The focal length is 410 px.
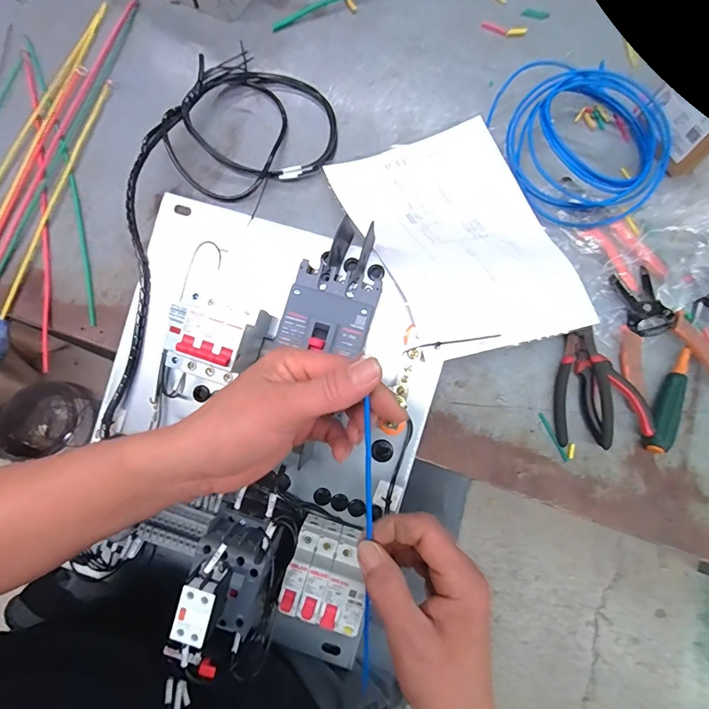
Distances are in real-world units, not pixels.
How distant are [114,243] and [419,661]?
49.9 cm

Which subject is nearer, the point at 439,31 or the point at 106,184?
the point at 106,184

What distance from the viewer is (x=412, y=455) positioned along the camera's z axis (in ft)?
1.33

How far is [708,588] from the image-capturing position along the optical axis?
954 mm

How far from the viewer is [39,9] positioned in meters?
0.57

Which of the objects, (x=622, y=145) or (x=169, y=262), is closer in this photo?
(x=169, y=262)

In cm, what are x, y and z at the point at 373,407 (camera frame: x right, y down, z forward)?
(1.2, 3.4, 26.5)

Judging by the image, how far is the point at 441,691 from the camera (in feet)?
0.81

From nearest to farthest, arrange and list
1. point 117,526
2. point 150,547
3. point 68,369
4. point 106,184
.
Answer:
point 117,526, point 150,547, point 106,184, point 68,369

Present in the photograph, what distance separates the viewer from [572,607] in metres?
0.93

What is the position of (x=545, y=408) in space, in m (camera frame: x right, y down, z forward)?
(0.201, 0.057, 0.429)

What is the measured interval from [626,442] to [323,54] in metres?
0.61

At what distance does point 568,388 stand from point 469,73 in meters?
0.44

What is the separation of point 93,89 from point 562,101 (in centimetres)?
61.3

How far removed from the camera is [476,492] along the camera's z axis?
3.414 ft

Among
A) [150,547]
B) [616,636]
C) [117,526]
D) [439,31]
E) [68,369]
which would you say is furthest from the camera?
[68,369]

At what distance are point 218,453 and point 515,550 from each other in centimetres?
96.3

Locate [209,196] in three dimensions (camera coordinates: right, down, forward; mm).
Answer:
(-173, -189, 487)

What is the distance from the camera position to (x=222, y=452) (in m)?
0.24

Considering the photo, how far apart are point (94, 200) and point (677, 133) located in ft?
2.27

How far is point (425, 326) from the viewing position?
15.04 inches

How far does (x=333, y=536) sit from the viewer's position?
0.37 metres
